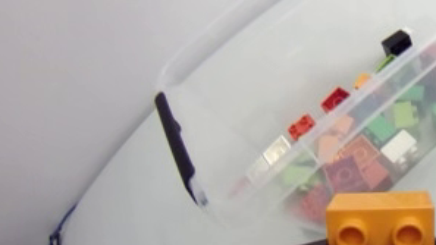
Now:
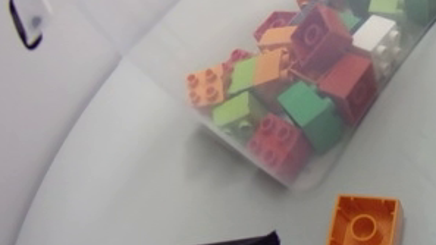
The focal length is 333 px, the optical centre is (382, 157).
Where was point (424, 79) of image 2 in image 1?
[428, 178]
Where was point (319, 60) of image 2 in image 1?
[354, 181]
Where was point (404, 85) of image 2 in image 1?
[414, 178]
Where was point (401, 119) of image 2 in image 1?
hidden
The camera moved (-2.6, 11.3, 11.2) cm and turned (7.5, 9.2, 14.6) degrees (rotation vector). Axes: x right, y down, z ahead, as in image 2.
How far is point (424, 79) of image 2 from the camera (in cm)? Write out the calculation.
In image 1: (428, 178)
Lens distortion: small
With the camera's turn undone = (428, 178) rotated by (-7.5, -9.2, -14.6) degrees = (384, 216)
Disparity in y = 216 − 79 = 137 px
Pixels from centre = 216 − 157 = 59 px
Depth = (focal length × move down − pixels from centre × move ahead) ÷ disparity = (333 × 11.3 − 59 × 11.2) ÷ 137 = (3762.9 − 660.8) ÷ 137 = 3102.1 ÷ 137 = 22.6 cm
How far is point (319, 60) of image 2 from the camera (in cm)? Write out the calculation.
In image 1: (354, 181)
Lens distortion: small
With the camera's turn undone = (354, 181) rotated by (-7.5, -9.2, -14.6) degrees = (311, 240)
Disparity in y = 240 − 60 = 180 px
Pixels from centre = 240 − 157 = 83 px
Depth = (focal length × move down − pixels from centre × move ahead) ÷ disparity = (333 × 11.3 − 83 × 11.2) ÷ 180 = (3762.9 − 929.6) ÷ 180 = 2833.3 ÷ 180 = 15.7 cm
